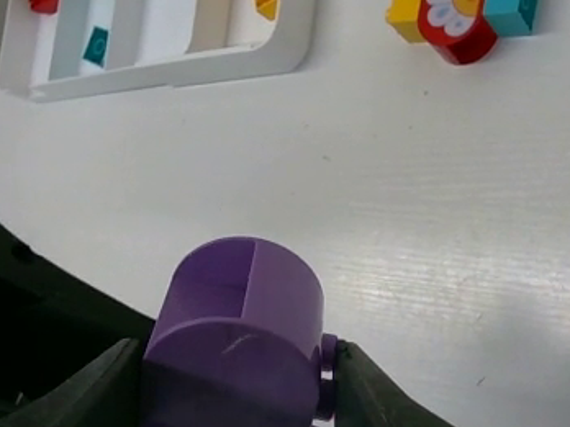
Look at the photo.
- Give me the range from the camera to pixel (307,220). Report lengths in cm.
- 44.2 centimeters
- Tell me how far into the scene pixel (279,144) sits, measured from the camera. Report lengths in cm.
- 46.7 centimeters
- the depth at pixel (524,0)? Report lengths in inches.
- 14.4 inches
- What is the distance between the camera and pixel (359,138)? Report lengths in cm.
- 43.2 centimeters
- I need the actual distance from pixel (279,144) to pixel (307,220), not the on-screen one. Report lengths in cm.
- 6.2 centimeters
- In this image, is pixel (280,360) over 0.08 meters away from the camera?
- yes
